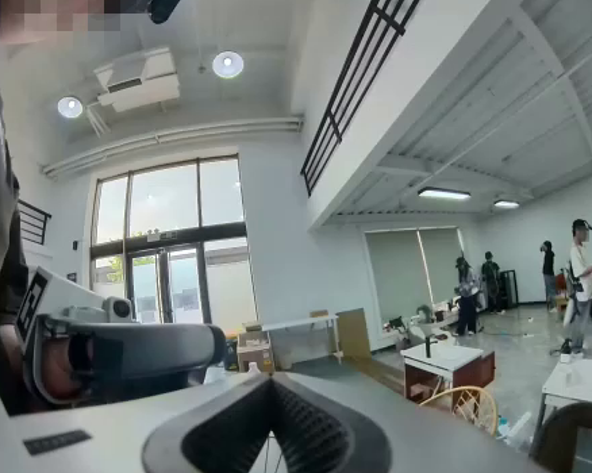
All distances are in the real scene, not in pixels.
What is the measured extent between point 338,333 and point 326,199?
237.1cm

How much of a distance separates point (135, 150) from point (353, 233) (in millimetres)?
5170

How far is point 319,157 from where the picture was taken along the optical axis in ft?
11.411

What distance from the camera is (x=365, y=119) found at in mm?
1913

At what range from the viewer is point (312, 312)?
3.324 m

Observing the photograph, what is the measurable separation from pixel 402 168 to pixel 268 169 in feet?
8.898

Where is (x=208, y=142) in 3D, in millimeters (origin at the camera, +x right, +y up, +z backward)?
(-1871, 2151, -4194)

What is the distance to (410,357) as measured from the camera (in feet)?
5.009

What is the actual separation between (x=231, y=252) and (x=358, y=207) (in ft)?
8.701

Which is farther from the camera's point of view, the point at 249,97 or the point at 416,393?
the point at 249,97

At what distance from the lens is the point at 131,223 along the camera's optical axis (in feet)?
11.662

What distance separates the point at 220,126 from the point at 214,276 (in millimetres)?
3192

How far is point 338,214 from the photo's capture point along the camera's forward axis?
14.034 ft

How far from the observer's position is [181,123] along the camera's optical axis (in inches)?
151.35

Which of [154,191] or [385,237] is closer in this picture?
[154,191]

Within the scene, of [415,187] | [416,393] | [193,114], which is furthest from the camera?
[193,114]

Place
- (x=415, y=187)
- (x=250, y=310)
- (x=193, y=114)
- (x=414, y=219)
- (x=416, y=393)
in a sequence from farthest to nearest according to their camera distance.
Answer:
(x=414, y=219)
(x=193, y=114)
(x=250, y=310)
(x=415, y=187)
(x=416, y=393)

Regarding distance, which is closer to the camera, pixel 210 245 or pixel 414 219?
pixel 210 245

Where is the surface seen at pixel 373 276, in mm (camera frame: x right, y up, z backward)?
(1630, -793, -4110)

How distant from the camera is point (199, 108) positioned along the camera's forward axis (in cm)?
407.2

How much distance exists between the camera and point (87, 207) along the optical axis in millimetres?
3156

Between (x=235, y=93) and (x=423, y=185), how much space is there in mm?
4219

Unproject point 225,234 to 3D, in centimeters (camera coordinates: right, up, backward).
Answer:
(-139.3, 6.4, -388.5)
